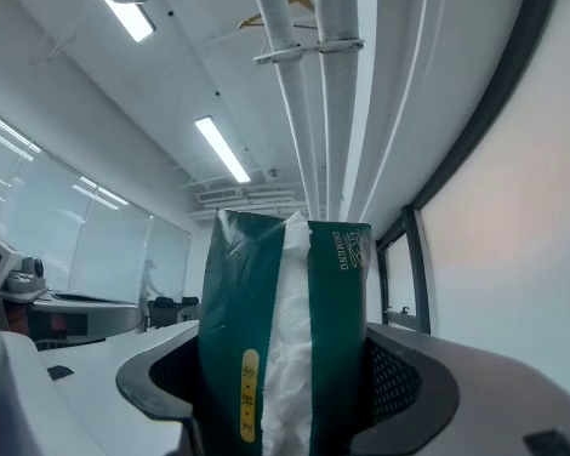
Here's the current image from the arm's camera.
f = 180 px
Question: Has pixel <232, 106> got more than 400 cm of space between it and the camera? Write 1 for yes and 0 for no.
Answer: 0

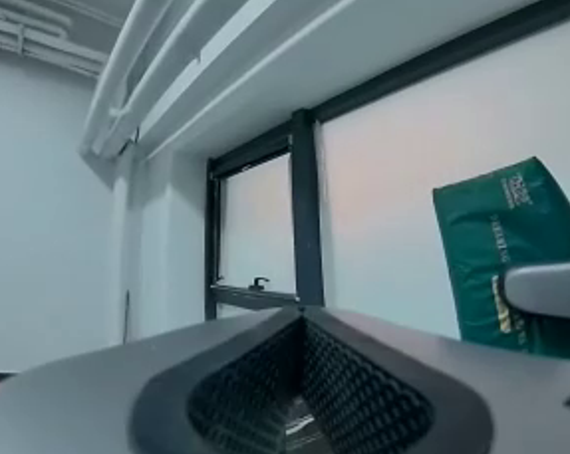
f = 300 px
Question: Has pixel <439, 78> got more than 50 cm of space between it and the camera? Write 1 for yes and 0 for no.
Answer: 1

